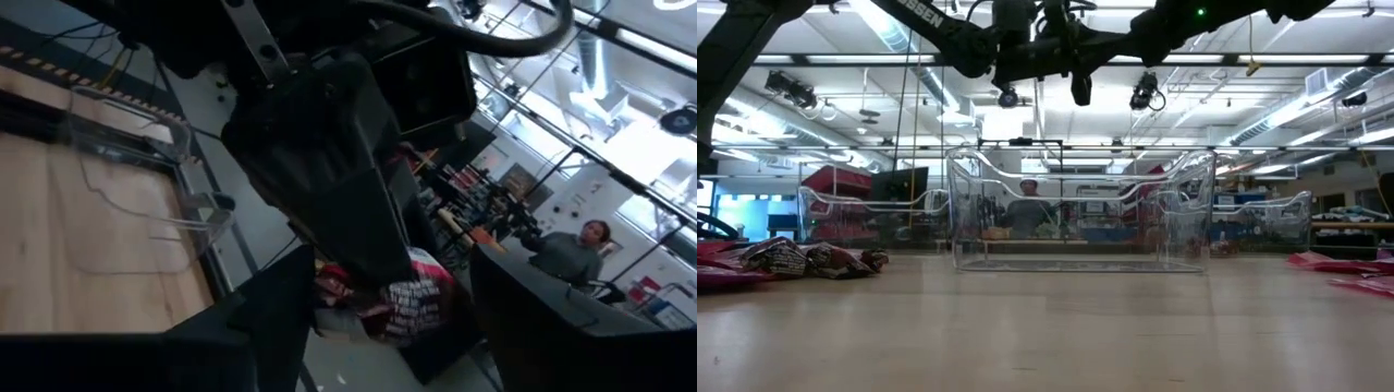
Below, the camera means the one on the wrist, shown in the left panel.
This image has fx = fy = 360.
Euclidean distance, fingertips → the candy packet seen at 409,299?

15 mm in a straight line.

